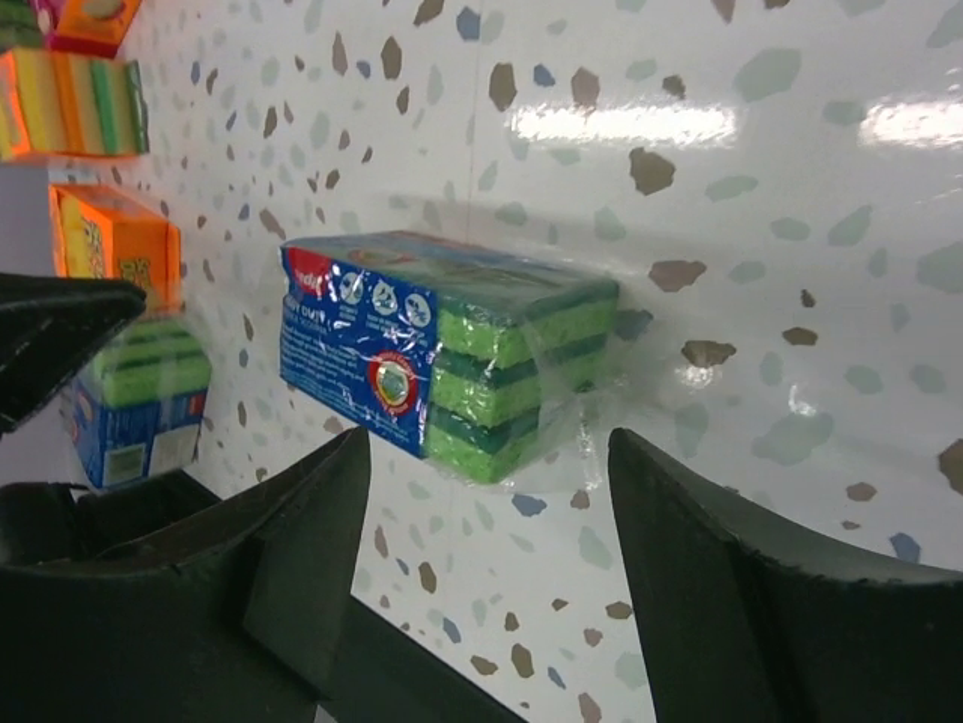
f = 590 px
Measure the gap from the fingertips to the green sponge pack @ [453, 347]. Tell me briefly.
About 5.3 centimeters from the green sponge pack @ [453, 347].
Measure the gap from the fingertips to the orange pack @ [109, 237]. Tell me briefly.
About 42.1 centimeters from the orange pack @ [109, 237].
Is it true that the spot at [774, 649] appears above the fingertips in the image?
No.
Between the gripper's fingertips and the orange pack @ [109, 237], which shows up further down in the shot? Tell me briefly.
The gripper's fingertips are further down in the shot.
